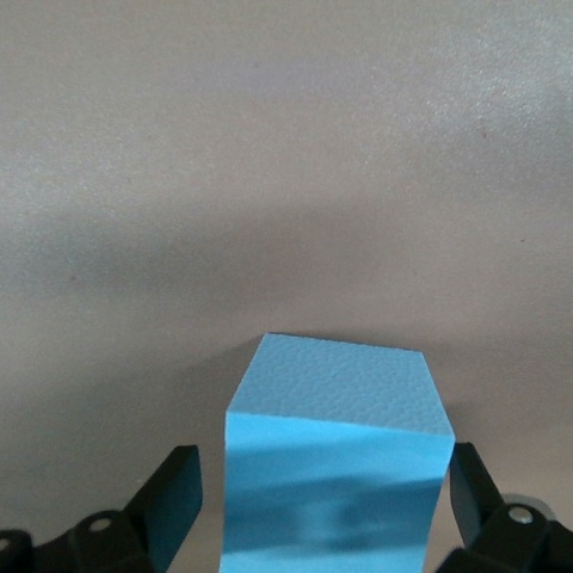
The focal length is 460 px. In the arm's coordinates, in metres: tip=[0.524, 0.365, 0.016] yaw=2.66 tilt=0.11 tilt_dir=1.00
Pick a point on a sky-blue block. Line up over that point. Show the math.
Sky-blue block: pixel (330, 466)
Spot straight below the gripper: (325, 456)
Gap right in the picture ≈ 0.004 m
Gap up in the picture ≈ 0.022 m, after correcting for the viewing angle (in raw pixels, the point is below the landing spot)
Picture right, in the arm's axes = (cos(yaw), sin(yaw)) = (cos(2.66), sin(2.66)) = (-0.886, 0.463)
Picture up, in the arm's axes = (-sin(yaw), cos(yaw)) = (-0.463, -0.886)
Move = gap right × picture right + gap up × picture up = 0.004 × (-0.886, 0.463) + 0.022 × (-0.463, -0.886) = (-0.014, -0.018) m
New position = tip + move = (0.524, 0.365) + (-0.014, -0.018) = (0.510, 0.347) m
Distance to move = √((-0.014)² + (-0.018)²) = 0.023 m
Lined up before the move (within 0.02 m)? 0.023 ≥ 0.02, so no
